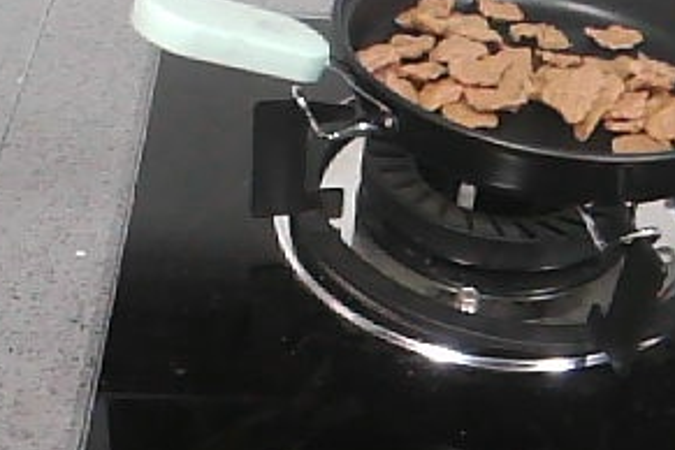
**Question:** Quick question, how long is the pale-green handle at (200, 26)? A rough figure will do.
**Answer:** 6 centimetres

**Question:** the depth at the pale-green handle at (200, 26)? A rough figure will do.
**Answer:** 34 centimetres

